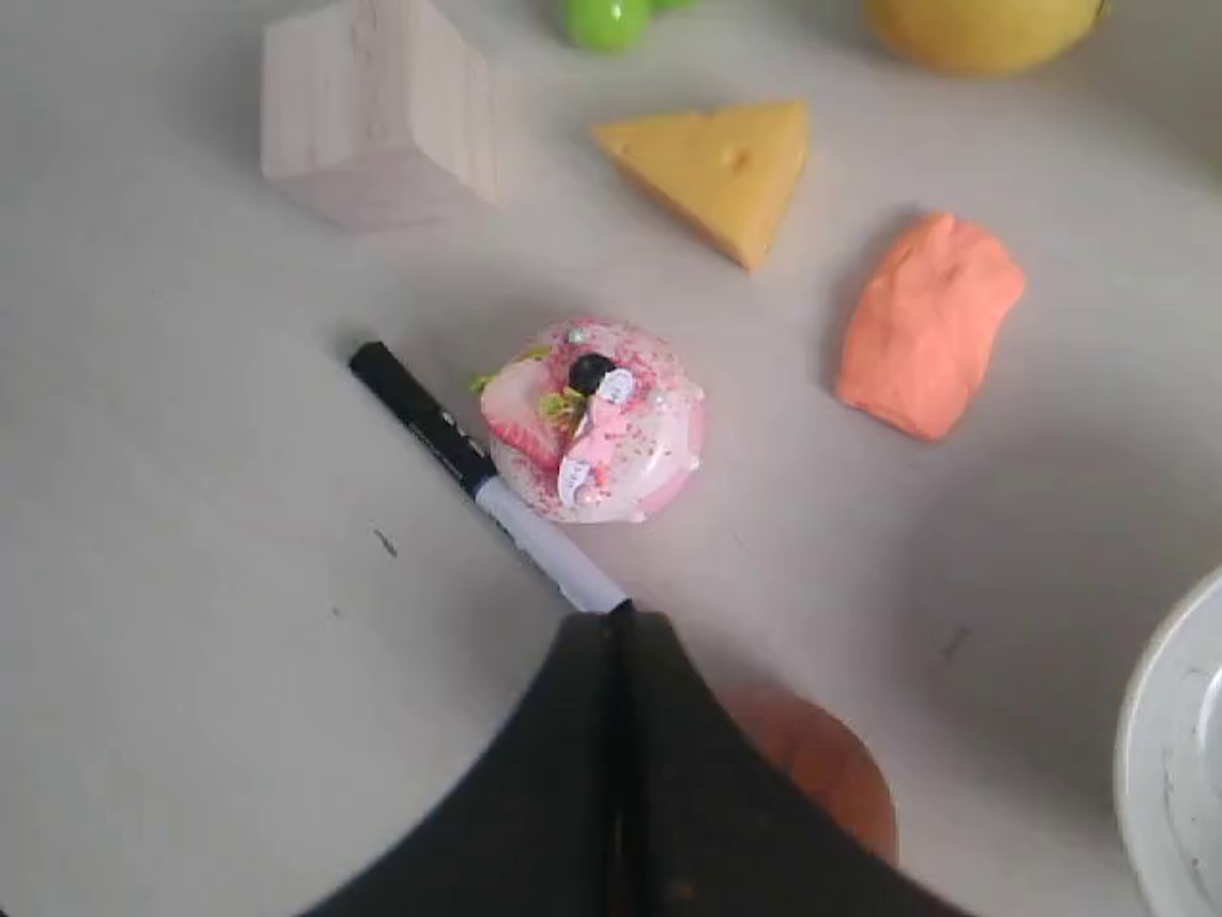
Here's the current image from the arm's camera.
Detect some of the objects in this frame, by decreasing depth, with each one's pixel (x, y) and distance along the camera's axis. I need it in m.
- wooden block: [377, 113], 0.329 m
- black and white marker: [579, 579], 0.316 m
- yellow cheese wedge: [734, 172], 0.309 m
- orange clay lump: [923, 331], 0.296 m
- pink toy donut: [596, 421], 0.287 m
- white plate: [1169, 747], 0.242 m

